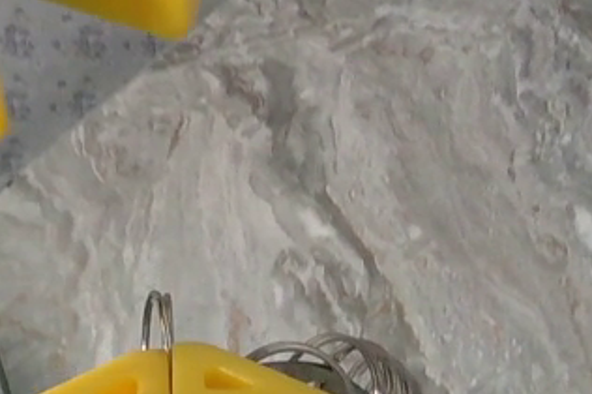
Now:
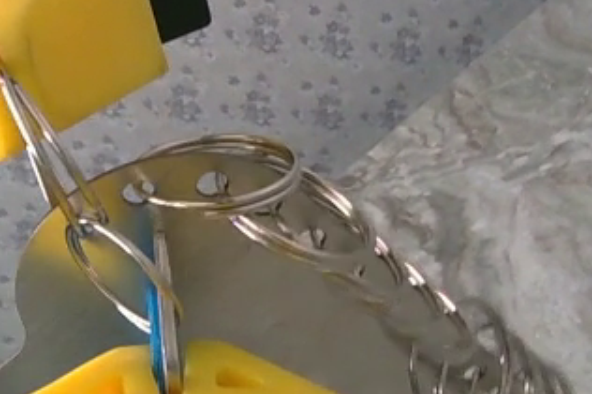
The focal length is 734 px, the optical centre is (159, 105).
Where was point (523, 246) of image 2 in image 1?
[345, 113]
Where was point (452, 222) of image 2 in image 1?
[282, 90]
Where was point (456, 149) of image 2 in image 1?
[288, 18]
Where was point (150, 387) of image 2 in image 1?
on the gripper
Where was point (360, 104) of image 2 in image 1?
out of view
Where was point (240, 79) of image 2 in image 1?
out of view
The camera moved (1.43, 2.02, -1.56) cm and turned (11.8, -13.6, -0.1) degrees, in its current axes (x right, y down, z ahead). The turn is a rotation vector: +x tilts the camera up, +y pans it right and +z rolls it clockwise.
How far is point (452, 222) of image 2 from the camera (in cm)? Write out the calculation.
In image 1: (282, 90)
Lens distortion: small
Without the rotation = (282, 90) rotated by (-11.8, 13.6, 0.1) degrees = (477, 248)
Disparity in y = 248 - 222 = 26 px
Pixels from centre = 248 - 105 = 143 px
Depth = (focal length * move down - pixels from centre * move ahead) / disparity = (734 * 2.02 - 143 * (-1.56)) / 26 = (1482.68 - (-223.08)) / 26 = 1705.76 / 26 = 65.6 cm
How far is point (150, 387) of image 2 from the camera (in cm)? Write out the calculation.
In image 1: it moves with the camera, so can't triangulate
Depth ~ 7.9 cm
